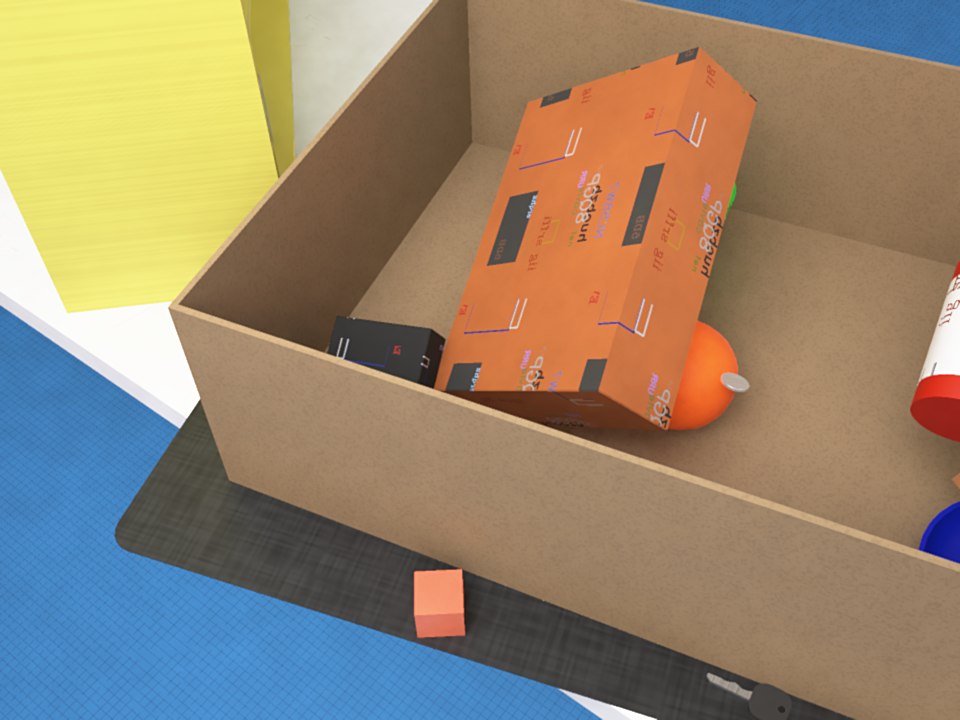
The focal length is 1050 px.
[request] Can you tell how far the box seen at (601, 248) is from the camera?
[reply] 62.9 cm.
[request] Can you tell how far the coin seen at (734, 382) is from the camera?
[reply] 67.4 cm.
[request] Can you tell how far the cube seen at (439, 603) is from the camera?
[reply] 61.9 cm.
